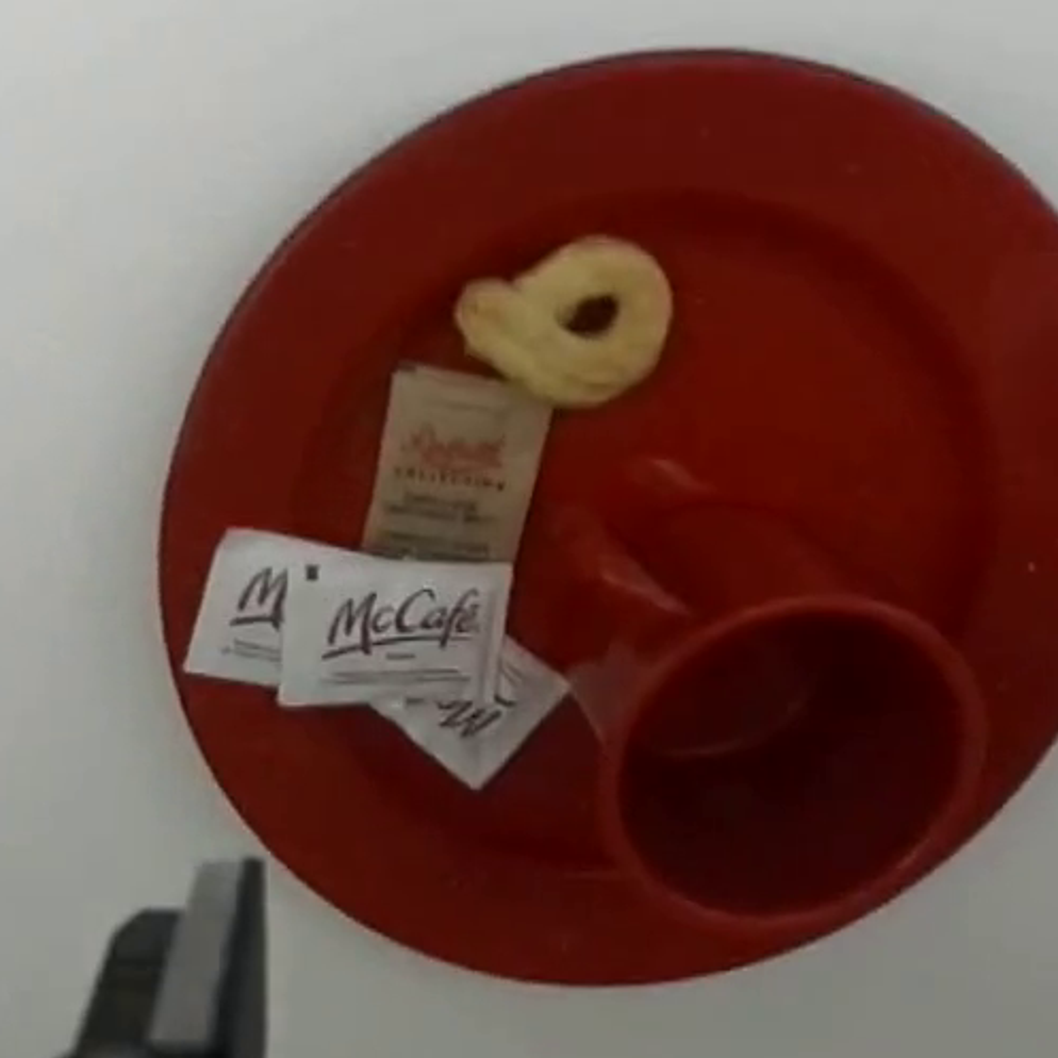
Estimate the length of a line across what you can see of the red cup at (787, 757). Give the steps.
True span ≈ 12.7 cm
Opposite edges: (667, 468), (853, 916)
Span in the image = √((853 - 667)² + (916 - 468)²) = 485 px
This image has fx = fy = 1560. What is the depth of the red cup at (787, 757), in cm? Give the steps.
Depth = focal length × true span / span in the image = 1560 × 12.7 / 485 = 40.8 cm
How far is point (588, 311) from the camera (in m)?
0.392
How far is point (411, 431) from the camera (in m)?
0.406
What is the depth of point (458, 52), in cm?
37.1
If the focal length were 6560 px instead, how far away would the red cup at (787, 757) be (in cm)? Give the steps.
Depth = focal length × true span / span in the image = 6560 × 12.7 / 485 = 171.8 cm
